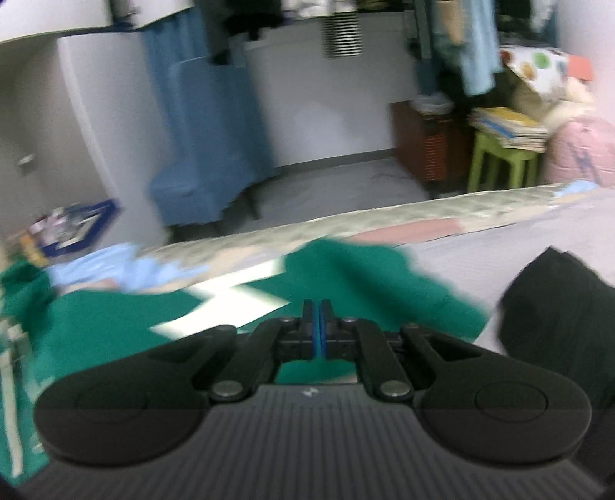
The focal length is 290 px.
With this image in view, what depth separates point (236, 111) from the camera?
1.453 metres

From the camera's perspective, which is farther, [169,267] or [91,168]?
[91,168]

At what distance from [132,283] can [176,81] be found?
0.847 meters

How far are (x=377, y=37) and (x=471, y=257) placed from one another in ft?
6.296

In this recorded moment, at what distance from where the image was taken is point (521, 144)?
33.58 inches

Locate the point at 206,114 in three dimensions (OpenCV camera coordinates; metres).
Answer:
(-0.472, -0.573, 1.155)

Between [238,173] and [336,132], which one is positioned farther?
[336,132]

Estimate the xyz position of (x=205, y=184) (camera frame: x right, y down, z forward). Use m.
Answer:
(-0.482, -0.256, 1.235)

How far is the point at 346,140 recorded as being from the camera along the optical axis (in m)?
2.068

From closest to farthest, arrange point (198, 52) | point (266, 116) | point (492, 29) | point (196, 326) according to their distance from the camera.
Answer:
point (196, 326) < point (492, 29) < point (198, 52) < point (266, 116)

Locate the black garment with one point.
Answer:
(557, 308)

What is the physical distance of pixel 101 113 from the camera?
1.016m

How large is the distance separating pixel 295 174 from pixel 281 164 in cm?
15.7

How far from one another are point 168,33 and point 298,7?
114.9 centimetres

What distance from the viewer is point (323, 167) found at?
84.51 inches

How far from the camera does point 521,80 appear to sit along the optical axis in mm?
936

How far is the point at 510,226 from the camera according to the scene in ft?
1.223

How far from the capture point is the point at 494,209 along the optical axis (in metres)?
0.435
